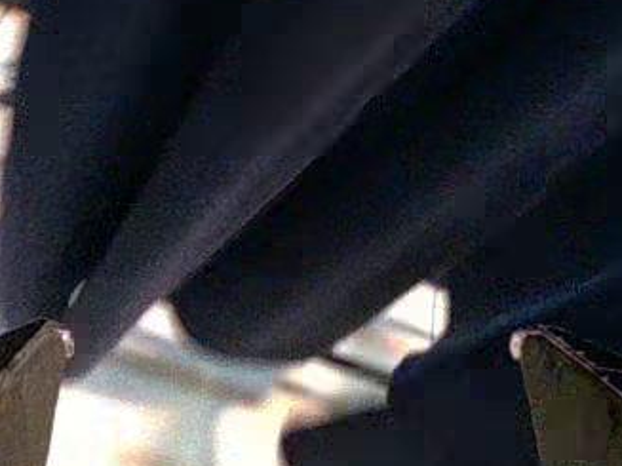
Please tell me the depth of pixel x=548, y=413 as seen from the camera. approximately 10.9 cm
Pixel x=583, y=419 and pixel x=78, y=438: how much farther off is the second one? approximately 59.4 cm
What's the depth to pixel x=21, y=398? approximately 9.1 cm
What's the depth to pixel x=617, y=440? approximately 8.9 cm
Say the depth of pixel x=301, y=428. approximately 75.9 cm
